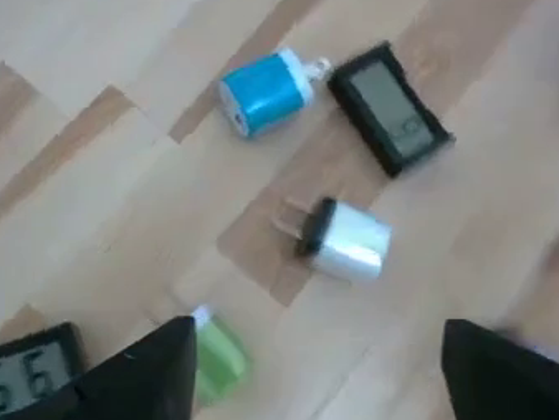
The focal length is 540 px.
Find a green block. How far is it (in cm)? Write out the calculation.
Pixel: (215, 359)
Edges: (220, 320), (223, 398)
Size in the image = sqrt((223 - 220)^2 + (398 - 320)^2) = 78 px
Physical size: about 3.4 cm
Depth = focal length * physical size / size in the image = 540 * 3.4 / 78 = 23.5 cm
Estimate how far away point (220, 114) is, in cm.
26.1
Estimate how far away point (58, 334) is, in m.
0.222
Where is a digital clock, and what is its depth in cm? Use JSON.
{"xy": [5, 382], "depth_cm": 21.7}
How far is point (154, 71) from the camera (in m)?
0.259
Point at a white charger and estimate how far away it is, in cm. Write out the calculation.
Pixel: (343, 238)
Edges: (320, 271), (347, 203)
Size in the image = sqrt((347 - 320)^2 + (271 - 203)^2) = 73 px
Physical size: about 3.3 cm
Depth = focal length * physical size / size in the image = 540 * 3.3 / 73 = 24.4 cm
